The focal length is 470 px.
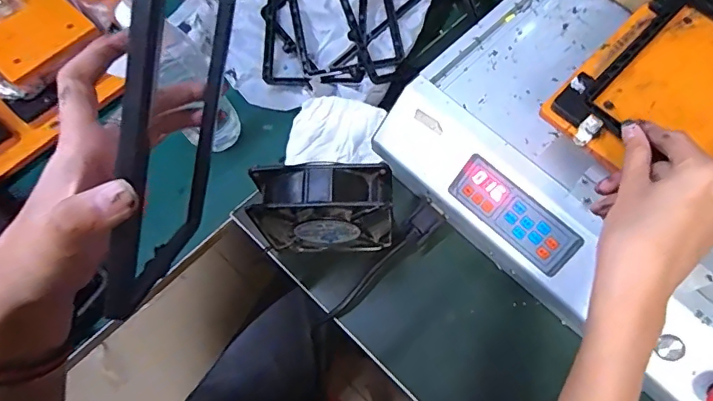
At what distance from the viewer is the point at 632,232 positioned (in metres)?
0.259

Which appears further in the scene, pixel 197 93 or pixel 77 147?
pixel 197 93

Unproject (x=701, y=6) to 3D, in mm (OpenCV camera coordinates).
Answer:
(293, -165, 369)

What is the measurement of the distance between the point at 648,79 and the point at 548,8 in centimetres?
14.2

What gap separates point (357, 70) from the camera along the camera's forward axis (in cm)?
54.3

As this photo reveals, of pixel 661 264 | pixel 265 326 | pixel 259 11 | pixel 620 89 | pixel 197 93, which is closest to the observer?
pixel 661 264

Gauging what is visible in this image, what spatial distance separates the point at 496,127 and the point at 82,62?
0.296m

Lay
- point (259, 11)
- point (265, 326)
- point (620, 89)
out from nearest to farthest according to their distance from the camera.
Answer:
point (620, 89), point (259, 11), point (265, 326)

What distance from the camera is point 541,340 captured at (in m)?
0.430

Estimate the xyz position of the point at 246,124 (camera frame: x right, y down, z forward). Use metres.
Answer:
(-0.127, -0.090, 0.577)

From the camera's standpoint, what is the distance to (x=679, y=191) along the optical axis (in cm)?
25.2

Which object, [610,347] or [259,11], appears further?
[259,11]

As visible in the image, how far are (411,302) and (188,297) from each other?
92.0 cm

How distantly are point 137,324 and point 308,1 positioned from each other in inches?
37.78

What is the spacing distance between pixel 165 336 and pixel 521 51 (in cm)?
111.3

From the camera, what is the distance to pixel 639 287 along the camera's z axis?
0.828ft

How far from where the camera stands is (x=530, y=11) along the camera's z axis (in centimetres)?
44.7

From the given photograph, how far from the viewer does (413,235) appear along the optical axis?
0.466m

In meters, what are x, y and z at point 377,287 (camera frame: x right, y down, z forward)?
(0.023, 0.088, 0.470)

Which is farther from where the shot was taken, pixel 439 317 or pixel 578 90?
pixel 439 317

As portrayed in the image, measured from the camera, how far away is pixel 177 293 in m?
1.240

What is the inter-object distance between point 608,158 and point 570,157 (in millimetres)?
55

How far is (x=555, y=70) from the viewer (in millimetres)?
418
